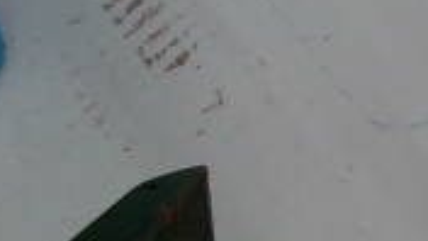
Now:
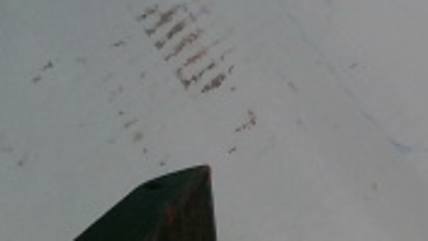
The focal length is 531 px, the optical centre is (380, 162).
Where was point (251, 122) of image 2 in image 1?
[219, 103]
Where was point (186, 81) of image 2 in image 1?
[148, 60]
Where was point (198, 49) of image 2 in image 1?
[160, 25]
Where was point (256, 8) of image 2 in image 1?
out of view
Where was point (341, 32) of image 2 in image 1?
[313, 2]
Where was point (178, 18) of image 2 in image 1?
out of view
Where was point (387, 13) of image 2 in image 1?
out of view
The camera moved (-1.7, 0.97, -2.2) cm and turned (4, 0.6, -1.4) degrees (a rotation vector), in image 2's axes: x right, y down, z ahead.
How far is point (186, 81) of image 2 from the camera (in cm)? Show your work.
Same point in image 1: (148, 60)
Lens distortion: small
Without the rotation = (148, 60) rotated by (-4, -0.6, 1.4) degrees = (146, 92)
Shift in x = 146 − 186 = -40 px
Pixels from centre = 146 − 380 = -234 px
Depth = (focal length × move right − pixels from centre × move ahead) ÷ shift = (531 × (-1.7) − (-234) × (-2.2)) ÷ (-40) = (-902.7 − 514.8) ÷ (-40) = -1417.5 ÷ (-40) = 35.4 cm
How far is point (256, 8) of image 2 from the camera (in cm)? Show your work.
Same point in image 1: out of view, so can't triangulate
Depth by eye ≈ 36.4 cm
